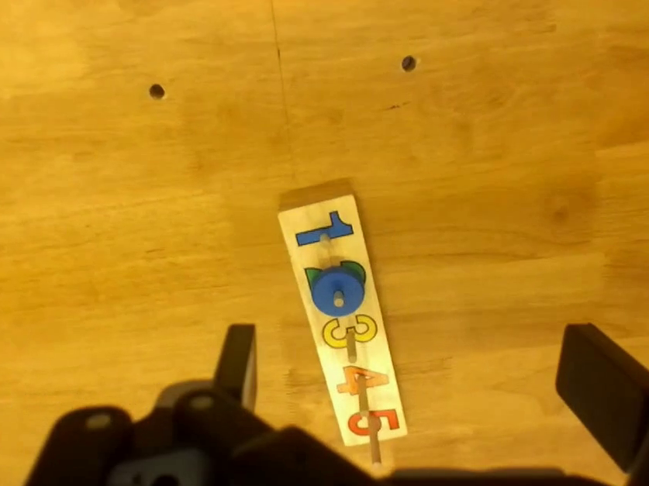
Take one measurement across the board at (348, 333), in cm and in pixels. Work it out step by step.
Real span ≈ 5.4 cm
Edge pixels: (314, 342), (383, 325)
Span in pixels = √((383 − 314)² + (342 − 325)²) = 71 px
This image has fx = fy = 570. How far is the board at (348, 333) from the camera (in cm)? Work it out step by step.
Depth = focal length × real span / span in pixels = 570 × 5.4 / 71 = 43.4 cm
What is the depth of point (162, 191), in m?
0.391
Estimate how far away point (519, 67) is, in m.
0.355
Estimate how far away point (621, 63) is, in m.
0.353
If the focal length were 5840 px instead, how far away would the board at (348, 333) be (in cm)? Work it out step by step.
Depth = focal length × real span / span in pixels = 5840 × 5.4 / 71 = 444.2 cm
